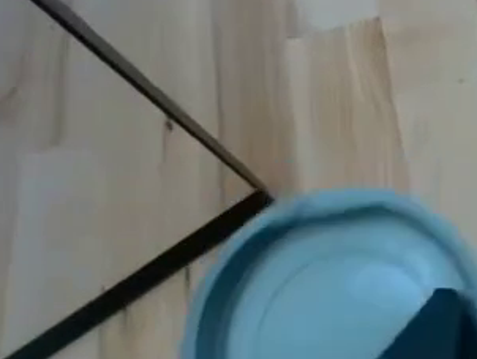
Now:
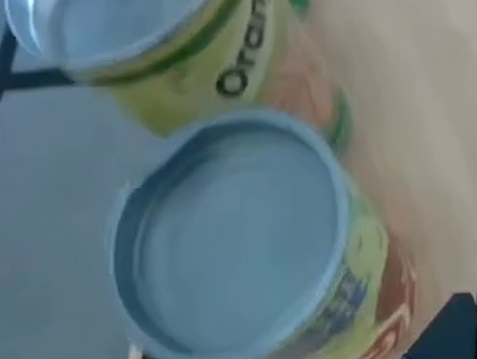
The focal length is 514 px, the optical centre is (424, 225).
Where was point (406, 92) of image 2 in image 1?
out of view
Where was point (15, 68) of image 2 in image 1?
out of view
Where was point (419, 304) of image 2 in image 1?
out of view
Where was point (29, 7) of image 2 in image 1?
out of view
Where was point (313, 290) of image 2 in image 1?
out of view
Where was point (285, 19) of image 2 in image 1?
out of view
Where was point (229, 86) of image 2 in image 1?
out of view
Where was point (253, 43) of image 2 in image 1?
out of view
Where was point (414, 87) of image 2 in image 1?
out of view
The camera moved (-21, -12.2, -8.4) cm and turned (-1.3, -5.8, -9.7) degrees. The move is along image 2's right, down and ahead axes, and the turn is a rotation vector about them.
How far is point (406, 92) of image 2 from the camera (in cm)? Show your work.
Match in image 1: out of view, so can't triangulate
Depth by eye ~ 22.1 cm
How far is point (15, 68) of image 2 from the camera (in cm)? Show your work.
Match in image 1: out of view, so can't triangulate
Depth by eye ~ 174.4 cm
